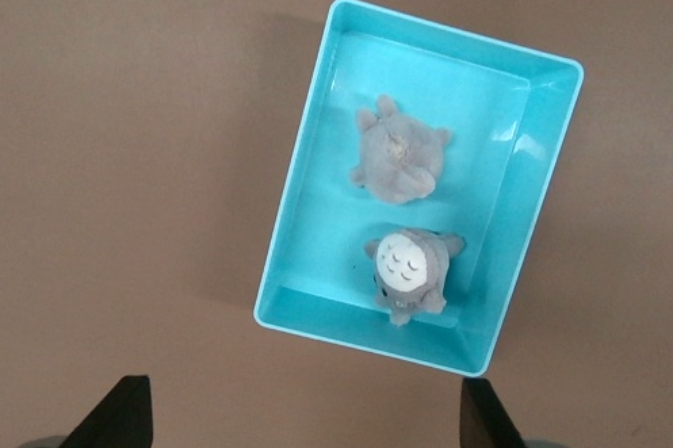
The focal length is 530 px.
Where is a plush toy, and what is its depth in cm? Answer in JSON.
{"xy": [398, 169], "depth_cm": 51.9}
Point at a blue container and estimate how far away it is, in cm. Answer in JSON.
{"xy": [504, 96], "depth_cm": 58.5}
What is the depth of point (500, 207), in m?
0.591
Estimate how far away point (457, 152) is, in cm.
59.6
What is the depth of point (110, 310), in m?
0.620
